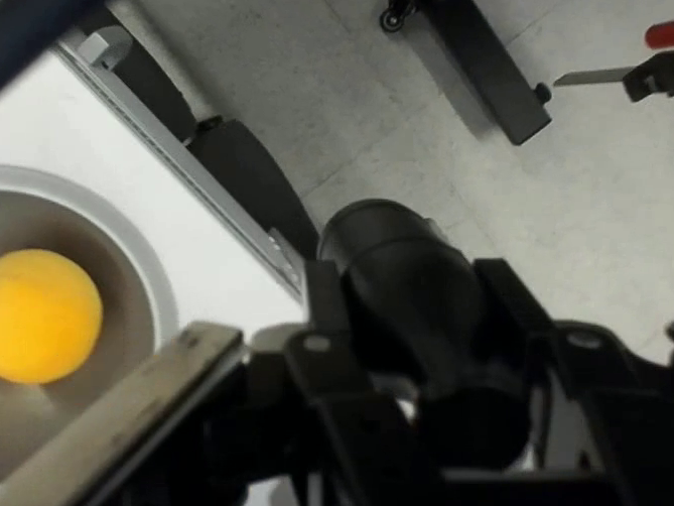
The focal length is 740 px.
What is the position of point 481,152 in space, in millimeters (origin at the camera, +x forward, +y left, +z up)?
(1289, -246, 173)

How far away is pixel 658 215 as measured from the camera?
4.499 feet

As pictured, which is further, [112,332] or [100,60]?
[100,60]

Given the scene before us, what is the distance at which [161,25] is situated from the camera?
1.175 metres

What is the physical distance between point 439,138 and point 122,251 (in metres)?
1.002

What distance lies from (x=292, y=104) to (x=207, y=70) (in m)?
0.153

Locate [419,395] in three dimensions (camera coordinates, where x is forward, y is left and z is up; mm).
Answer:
(127, -14, -24)

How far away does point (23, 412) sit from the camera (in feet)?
1.138

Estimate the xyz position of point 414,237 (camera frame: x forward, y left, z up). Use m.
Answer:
(0.169, -0.017, 0.004)

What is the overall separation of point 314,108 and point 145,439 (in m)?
1.170

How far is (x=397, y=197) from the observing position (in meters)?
1.288

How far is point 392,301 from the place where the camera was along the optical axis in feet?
0.480

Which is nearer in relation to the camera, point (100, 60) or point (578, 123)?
point (100, 60)

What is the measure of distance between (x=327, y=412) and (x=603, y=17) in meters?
1.356

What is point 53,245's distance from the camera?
0.337m

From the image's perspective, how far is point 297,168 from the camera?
49.46 inches

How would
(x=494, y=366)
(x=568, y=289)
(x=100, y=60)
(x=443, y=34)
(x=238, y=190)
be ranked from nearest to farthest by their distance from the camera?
(x=494, y=366) < (x=100, y=60) < (x=238, y=190) < (x=443, y=34) < (x=568, y=289)

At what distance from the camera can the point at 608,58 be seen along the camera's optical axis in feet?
4.325

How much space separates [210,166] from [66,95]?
450 mm

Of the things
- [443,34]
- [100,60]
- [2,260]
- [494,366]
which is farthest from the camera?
[443,34]

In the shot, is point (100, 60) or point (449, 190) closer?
point (100, 60)

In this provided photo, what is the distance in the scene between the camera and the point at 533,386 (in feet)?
0.418

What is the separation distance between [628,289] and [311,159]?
24.65 inches
